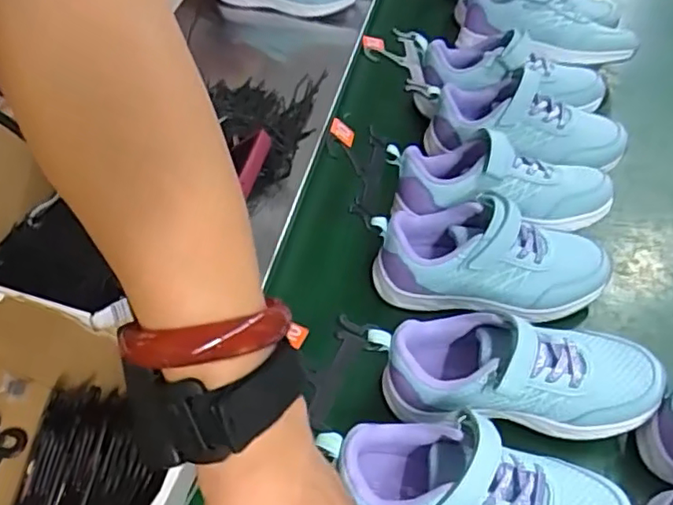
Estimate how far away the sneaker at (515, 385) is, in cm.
43.8
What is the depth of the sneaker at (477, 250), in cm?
50.4
